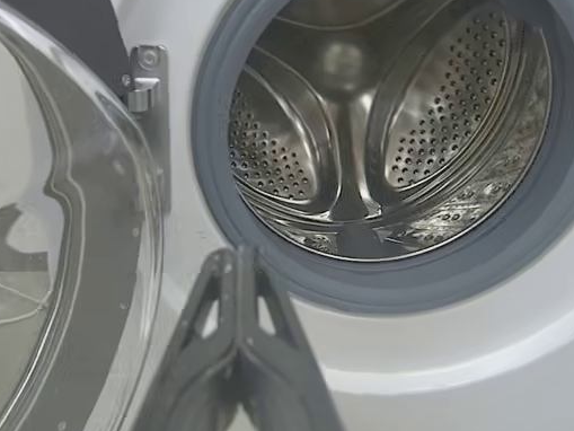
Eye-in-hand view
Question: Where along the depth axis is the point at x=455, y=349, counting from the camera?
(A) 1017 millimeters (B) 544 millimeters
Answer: B

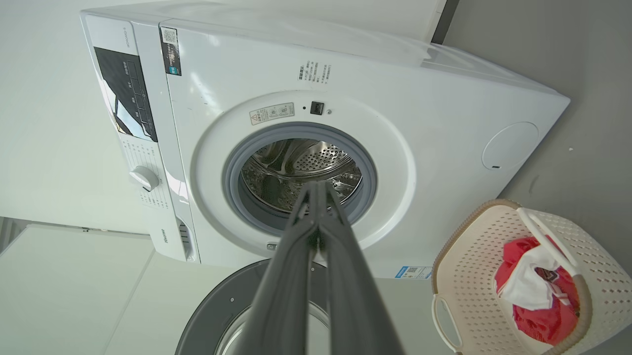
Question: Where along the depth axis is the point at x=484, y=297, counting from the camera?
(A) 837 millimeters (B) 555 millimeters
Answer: B

